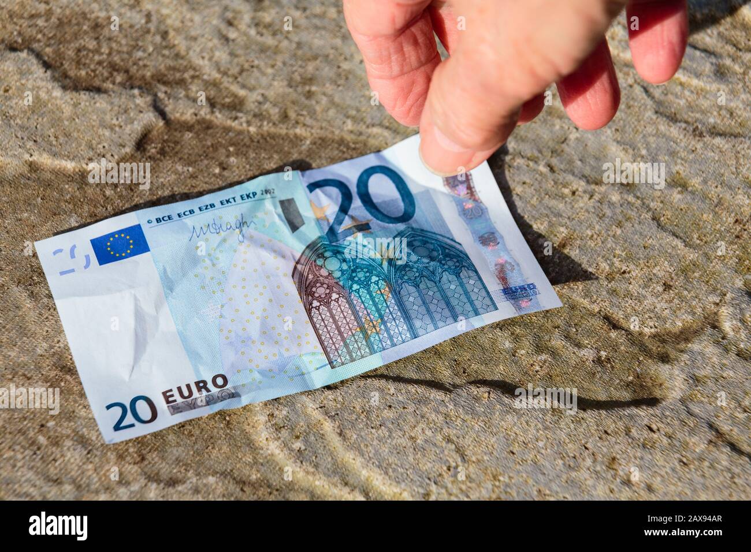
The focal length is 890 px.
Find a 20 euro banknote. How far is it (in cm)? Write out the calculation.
Location: (284, 286)
Edges: (66, 335), (520, 234)
Apparent size = sqrt((520 - 66)^2 + (335 - 234)^2) = 465 px
Actual size: about 12.9 cm
Distance from the camera = focal length * actual size / apparent size = 890 * 12.9 / 465 = 24.7 cm
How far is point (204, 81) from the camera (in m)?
0.289
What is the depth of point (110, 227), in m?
0.253
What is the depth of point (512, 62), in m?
0.187
